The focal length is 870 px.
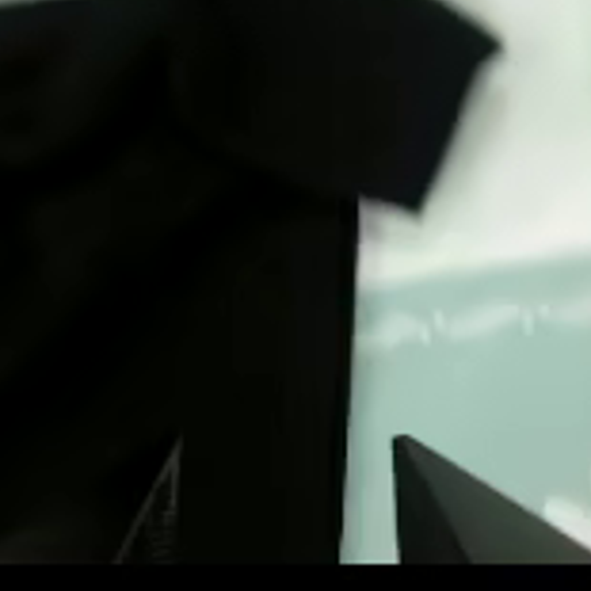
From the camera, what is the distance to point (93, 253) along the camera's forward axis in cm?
33.0

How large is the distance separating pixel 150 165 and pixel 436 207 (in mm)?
106

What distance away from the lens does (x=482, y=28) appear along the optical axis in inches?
11.22

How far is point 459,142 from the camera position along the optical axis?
0.294 metres

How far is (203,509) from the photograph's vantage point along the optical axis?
33.4 cm

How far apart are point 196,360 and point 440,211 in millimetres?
107

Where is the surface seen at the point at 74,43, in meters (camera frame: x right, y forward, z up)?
(-0.082, 0.324, 0.094)

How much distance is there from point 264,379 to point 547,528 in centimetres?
18.9

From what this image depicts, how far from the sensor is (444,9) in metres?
0.287

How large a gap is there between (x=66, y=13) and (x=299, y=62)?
0.095 meters

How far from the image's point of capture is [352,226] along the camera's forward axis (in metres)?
0.313

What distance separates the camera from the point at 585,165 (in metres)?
0.286

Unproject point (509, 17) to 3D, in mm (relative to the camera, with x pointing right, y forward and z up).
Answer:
(69, 282, 90)

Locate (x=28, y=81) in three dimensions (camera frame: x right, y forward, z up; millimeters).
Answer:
(-101, 330, 81)

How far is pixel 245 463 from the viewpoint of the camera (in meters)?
0.331

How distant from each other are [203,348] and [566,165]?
0.145m

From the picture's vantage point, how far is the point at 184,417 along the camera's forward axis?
0.334 m

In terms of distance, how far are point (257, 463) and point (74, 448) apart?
7.5 cm
